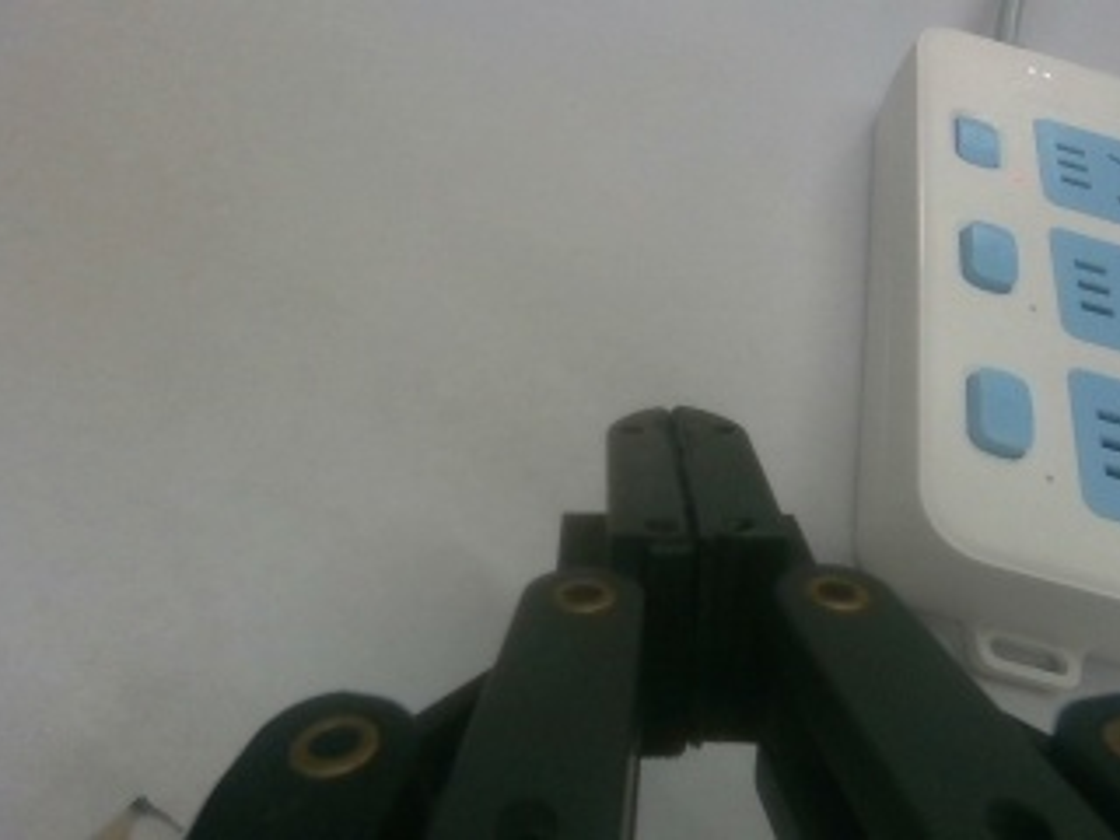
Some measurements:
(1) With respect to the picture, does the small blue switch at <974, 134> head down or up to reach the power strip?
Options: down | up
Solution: down
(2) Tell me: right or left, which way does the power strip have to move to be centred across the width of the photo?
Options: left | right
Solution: left
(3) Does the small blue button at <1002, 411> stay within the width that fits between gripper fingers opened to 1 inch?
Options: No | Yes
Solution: Yes
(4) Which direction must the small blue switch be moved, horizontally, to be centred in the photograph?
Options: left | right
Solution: left
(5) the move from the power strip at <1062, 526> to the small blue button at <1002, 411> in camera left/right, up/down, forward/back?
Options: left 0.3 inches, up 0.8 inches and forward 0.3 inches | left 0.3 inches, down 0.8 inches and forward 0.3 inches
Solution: left 0.3 inches, up 0.8 inches and forward 0.3 inches
